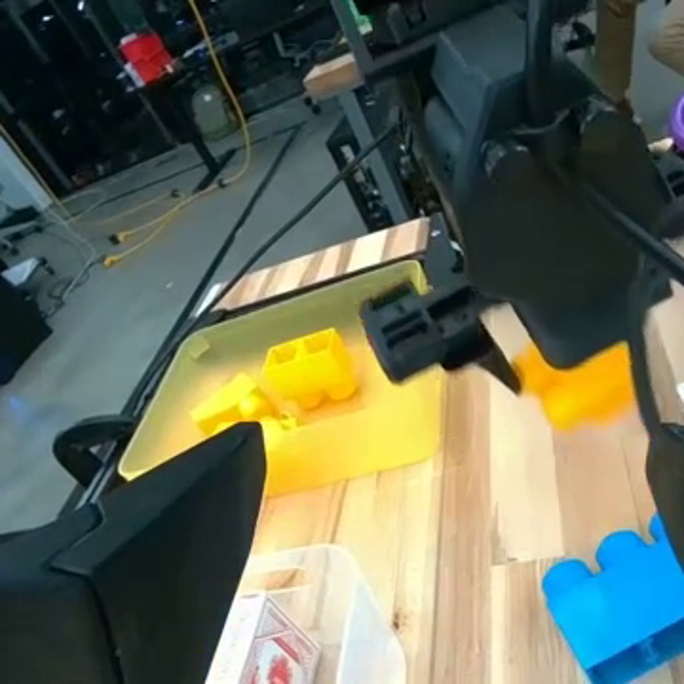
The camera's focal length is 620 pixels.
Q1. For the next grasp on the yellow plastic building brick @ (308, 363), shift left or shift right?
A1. left

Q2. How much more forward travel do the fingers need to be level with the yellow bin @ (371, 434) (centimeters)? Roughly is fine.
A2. 29 cm

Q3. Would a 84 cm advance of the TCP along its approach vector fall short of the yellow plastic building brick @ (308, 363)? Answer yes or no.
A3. no

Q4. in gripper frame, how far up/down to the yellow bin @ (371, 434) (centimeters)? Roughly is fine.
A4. 15 cm down

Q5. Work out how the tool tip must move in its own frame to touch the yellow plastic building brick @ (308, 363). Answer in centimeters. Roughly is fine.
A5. 9 cm to the left; 13 cm down; 38 cm forward

